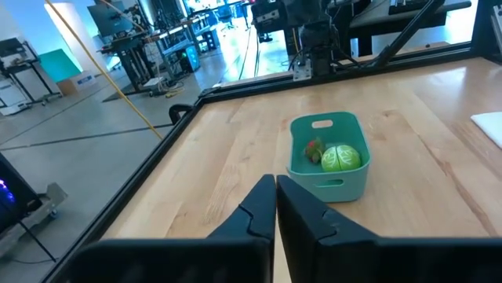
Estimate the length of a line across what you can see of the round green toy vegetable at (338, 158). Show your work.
Real span ≈ 5.0 cm
Opposite edges: (322, 160), (359, 156)
Span in the image = √((359 - 322)² + (160 - 156)²) = 37 px
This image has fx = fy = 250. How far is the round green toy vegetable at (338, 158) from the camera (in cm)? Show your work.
Depth = focal length × real span / span in the image = 250 × 5.0 / 37 = 33.8 cm
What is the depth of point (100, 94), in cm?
514.9
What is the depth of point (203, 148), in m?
0.54
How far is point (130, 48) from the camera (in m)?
3.86
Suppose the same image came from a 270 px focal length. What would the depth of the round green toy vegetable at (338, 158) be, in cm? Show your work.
Depth = focal length × real span / span in the image = 270 × 5.0 / 37 = 36.5 cm
